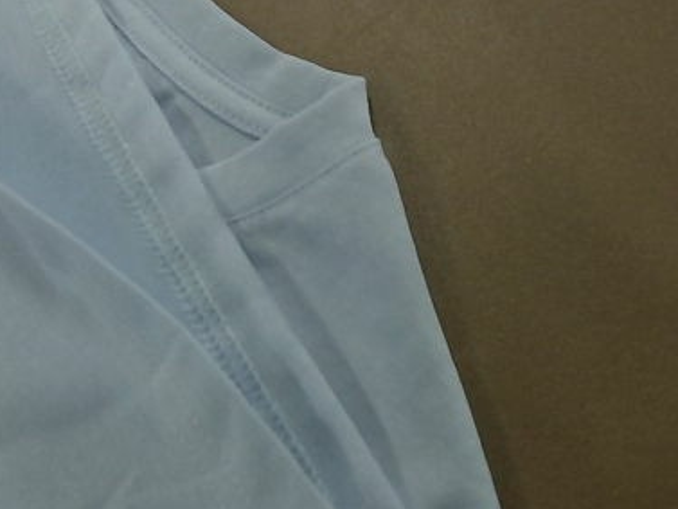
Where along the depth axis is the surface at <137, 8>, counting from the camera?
9.4 in
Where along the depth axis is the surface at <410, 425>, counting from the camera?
7.1 in
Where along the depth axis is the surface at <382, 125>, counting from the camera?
8.2 in
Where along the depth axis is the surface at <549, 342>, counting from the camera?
7.1 in
